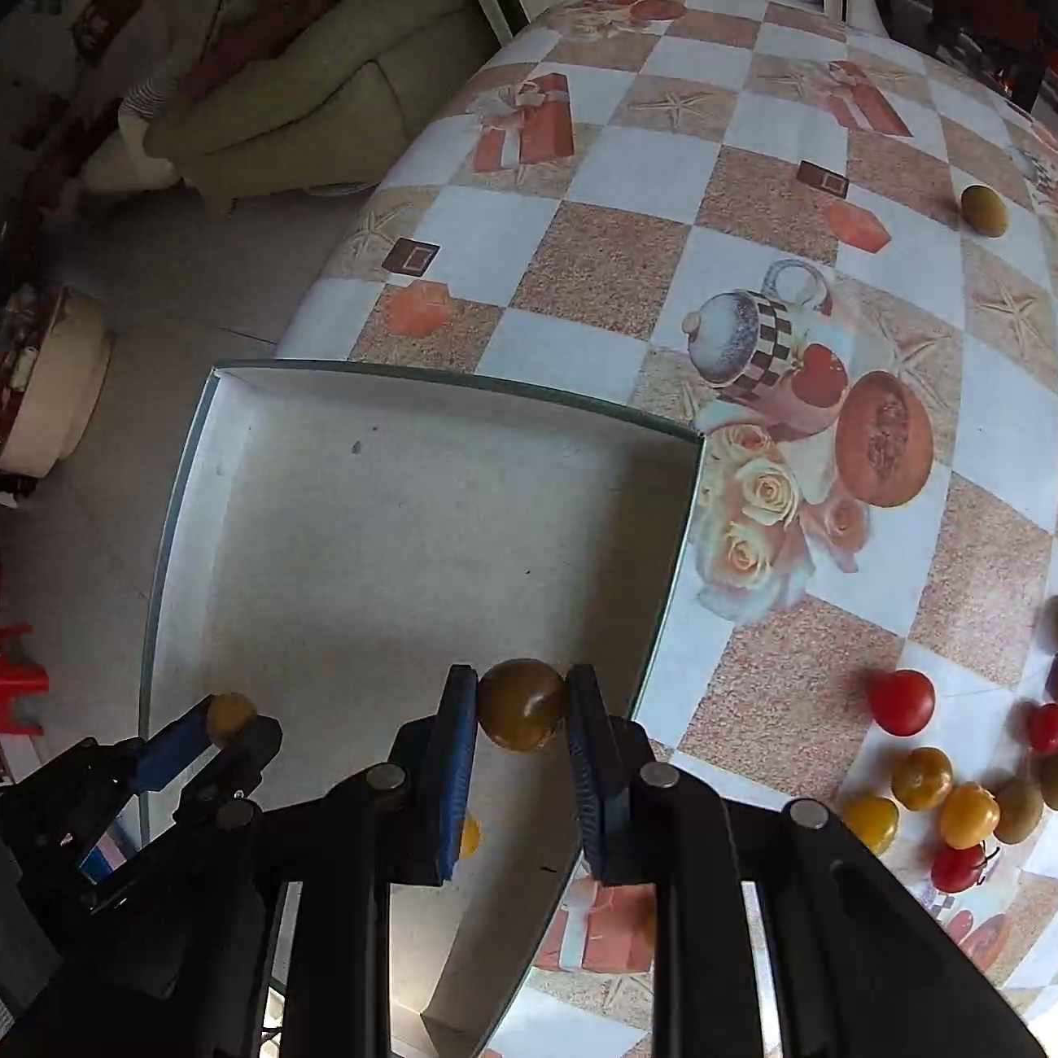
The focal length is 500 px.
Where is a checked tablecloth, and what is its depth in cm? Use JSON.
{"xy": [613, 245], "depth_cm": 18.1}
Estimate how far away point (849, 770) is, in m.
0.14
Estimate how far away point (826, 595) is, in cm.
14.5
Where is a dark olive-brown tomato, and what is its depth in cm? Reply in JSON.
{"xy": [521, 705], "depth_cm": 11.4}
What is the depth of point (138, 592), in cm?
110.3
